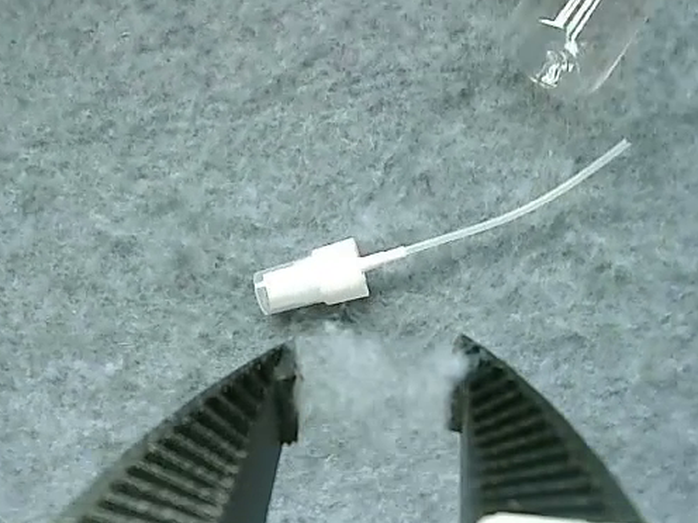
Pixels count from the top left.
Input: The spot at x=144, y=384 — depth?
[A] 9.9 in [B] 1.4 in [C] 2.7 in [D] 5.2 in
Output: [A] 9.9 in
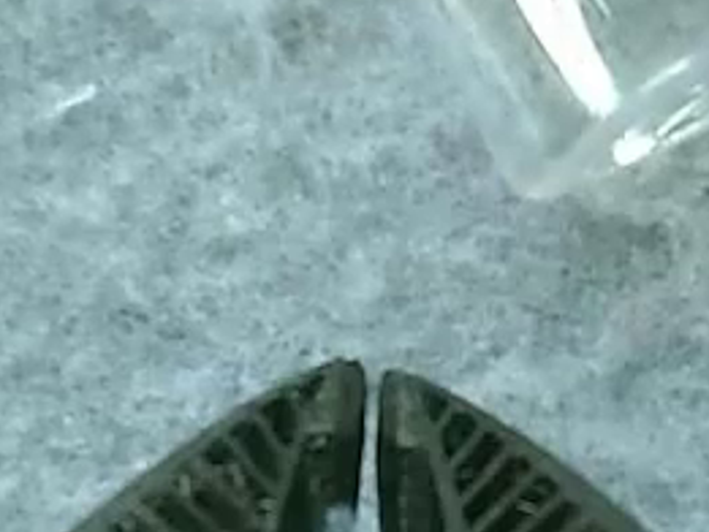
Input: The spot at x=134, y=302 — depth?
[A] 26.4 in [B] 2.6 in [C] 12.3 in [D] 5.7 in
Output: [D] 5.7 in
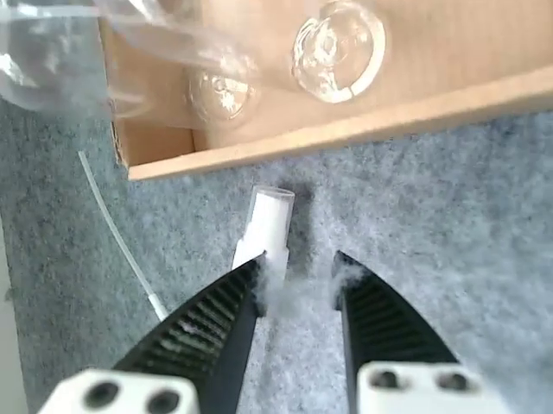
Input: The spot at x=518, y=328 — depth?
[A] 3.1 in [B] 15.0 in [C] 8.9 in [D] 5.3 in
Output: [D] 5.3 in
